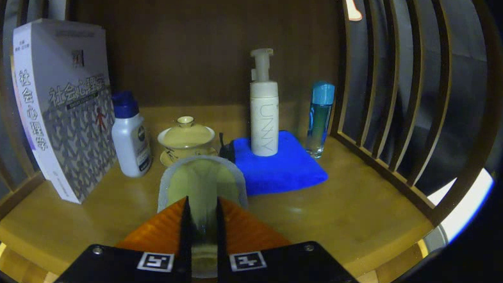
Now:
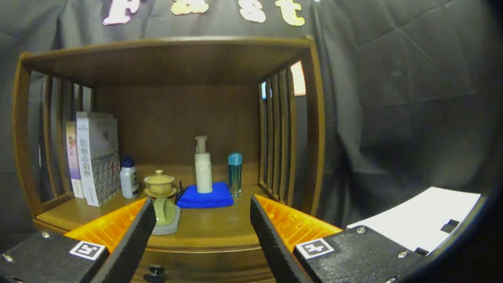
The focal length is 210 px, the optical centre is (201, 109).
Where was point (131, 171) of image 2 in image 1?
[132, 124]
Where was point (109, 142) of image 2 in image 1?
[88, 71]
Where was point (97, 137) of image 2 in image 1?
[56, 62]
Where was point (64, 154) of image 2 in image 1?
[11, 108]
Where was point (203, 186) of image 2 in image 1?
[265, 144]
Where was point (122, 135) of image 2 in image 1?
[115, 58]
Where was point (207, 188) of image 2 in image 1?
[272, 148]
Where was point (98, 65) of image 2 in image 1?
out of view
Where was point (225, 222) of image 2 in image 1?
[330, 225]
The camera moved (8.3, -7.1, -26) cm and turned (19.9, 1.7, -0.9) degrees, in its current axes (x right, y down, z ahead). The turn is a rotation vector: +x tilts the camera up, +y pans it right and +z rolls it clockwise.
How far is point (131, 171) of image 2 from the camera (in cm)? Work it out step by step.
In image 1: (132, 124)
Lens distortion: too large to triangulate
Estimated depth ≈ 49.2 cm
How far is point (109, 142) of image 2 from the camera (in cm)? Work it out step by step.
In image 1: (88, 71)
Lens distortion: too large to triangulate
Estimated depth ≈ 52.0 cm
